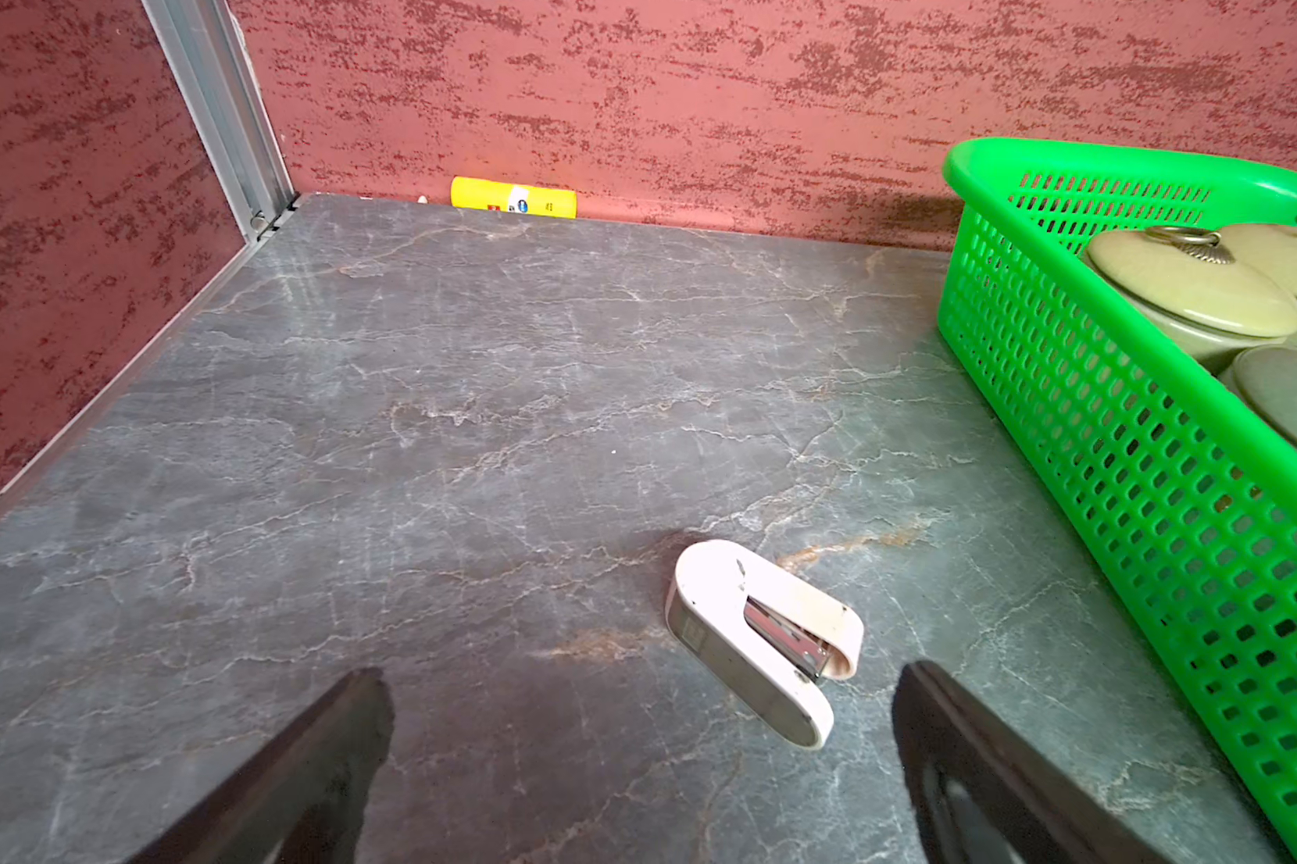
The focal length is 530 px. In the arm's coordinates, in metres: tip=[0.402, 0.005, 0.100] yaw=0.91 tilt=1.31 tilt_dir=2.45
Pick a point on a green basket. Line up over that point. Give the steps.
Green basket: at (1248, 565)
Spot straight below the gripper: (611, 818)
Gap right in the picture ≈ 0.195 m
Gap up in the picture ≈ 0.050 m
Picture right, in the arm's axes = (cos(yaw), sin(yaw)) = (cos(0.91), sin(0.91)) = (0.614, 0.790)
Picture up, in the arm's axes = (-sin(yaw), cos(yaw)) = (-0.790, 0.614)
Move = gap right * picture right + gap up * picture up = 0.195 * (0.614, 0.790) + 0.050 * (-0.790, 0.614) = (0.080, 0.185) m
New position = tip + move = (0.402, 0.005) + (0.080, 0.185) = (0.482, 0.190) m
Distance to move = sqrt(0.080^2 + 0.185^2) = 0.202 m
Lined up before moving (within 0.02 m)? 0.202 >= 0.02, so no
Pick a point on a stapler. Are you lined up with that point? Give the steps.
Stapler: at (764, 627)
Spot straight below the gripper: (611, 818)
Gap right in the picture ≈ 0.049 m
Gap up in the picture ≈ 0.046 m
Picture right, in the arm's axes = (cos(yaw), sin(yaw)) = (cos(0.91), sin(0.91)) = (0.614, 0.790)
Picture up, in the arm's axes = (-sin(yaw), cos(yaw)) = (-0.790, 0.614)
Move = gap right * picture right + gap up * picture up = 0.049 * (0.614, 0.790) + 0.046 * (-0.790, 0.614) = (-0.006, 0.067) m
New position = tip + move = (0.402, 0.005) + (-0.006, 0.067) = (0.396, 0.072) m
Distance to move = sqrt((-0.006)^2 + 0.067^2) = 0.067 m
Lined up (within 0.02 m)? 0.067 >= 0.02, so no
